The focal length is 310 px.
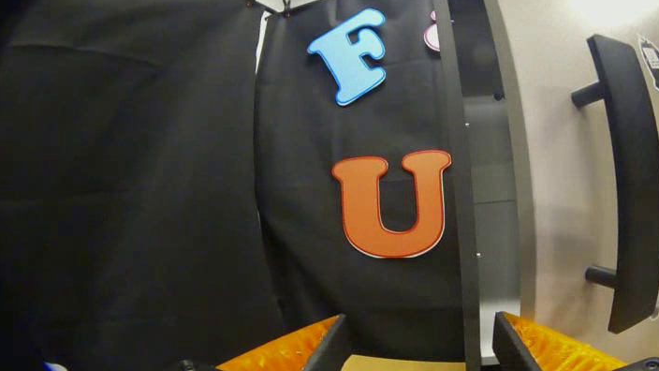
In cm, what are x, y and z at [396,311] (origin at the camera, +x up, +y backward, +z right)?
(-37.5, -71.0, 15.4)

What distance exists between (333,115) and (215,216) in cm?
46.0

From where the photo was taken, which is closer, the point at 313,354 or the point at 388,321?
the point at 313,354

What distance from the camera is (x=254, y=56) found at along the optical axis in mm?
910

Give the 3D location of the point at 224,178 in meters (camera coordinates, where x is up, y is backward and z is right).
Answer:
(0.022, -0.832, -0.309)

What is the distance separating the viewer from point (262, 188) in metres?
0.91

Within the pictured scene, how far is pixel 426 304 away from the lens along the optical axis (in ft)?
2.19

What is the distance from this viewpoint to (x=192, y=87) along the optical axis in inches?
29.32

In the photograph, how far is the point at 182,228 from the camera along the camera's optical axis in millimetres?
720

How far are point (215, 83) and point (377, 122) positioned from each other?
502 mm

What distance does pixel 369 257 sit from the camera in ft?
2.45

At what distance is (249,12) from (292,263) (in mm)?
940

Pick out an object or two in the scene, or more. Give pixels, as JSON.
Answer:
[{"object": "long dark handle", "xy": [629, 184]}, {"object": "cabinet door", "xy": [582, 127]}]

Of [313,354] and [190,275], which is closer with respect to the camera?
[313,354]

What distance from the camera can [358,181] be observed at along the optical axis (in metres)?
0.77

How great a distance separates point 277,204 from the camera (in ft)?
2.91

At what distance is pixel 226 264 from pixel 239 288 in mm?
89
